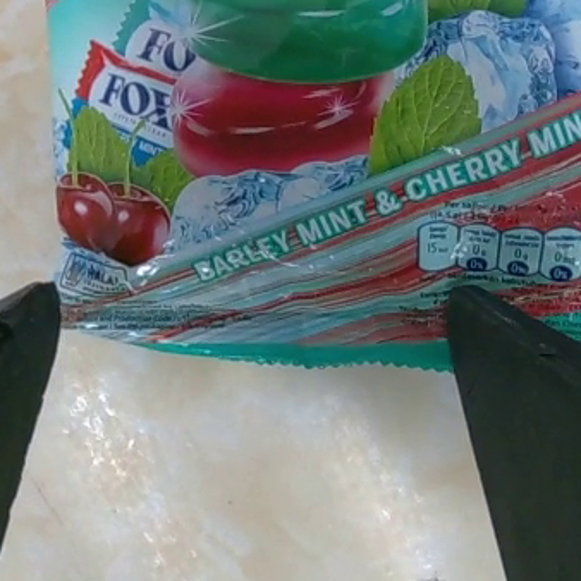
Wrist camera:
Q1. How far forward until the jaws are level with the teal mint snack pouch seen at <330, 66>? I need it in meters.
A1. 0.026 meters

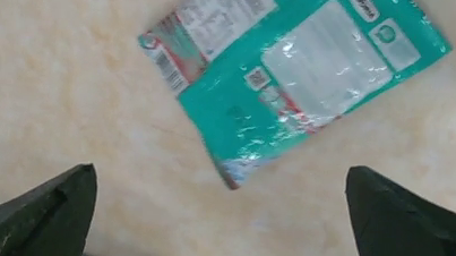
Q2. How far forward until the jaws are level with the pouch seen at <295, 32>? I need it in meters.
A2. 0.129 meters

